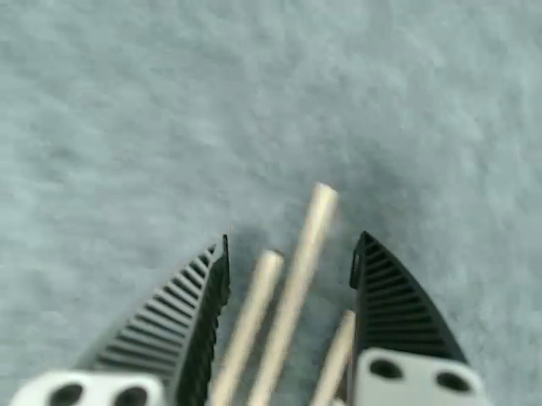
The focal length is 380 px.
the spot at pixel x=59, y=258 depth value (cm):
12.9
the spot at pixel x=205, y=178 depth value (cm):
13.7
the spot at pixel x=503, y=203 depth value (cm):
16.2
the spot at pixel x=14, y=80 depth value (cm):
12.4
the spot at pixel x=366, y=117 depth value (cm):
14.8
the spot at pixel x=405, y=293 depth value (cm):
10.0
